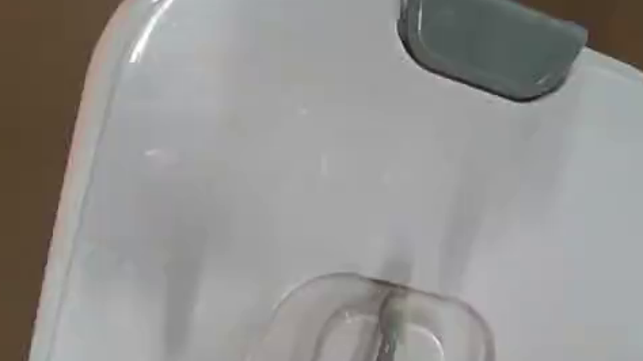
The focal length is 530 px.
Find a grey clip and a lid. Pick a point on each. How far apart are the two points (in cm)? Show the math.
Grey clip: pixel (467, 33), depth ~ 17.4 cm
Lid: pixel (301, 215), depth ~ 18.0 cm
Gap in the image plane ~ 8.2 cm
Depth gap = 18.0 - 17.4 = 0.6 cm
Total distance = sqrt(gap in the image plane**2 + depth gap**2) = sqrt(8.2**2 + 0.6**2) = 8.2 cm
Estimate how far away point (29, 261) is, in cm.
32.5
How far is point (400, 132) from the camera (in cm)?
18.0
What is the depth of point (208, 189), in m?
0.173
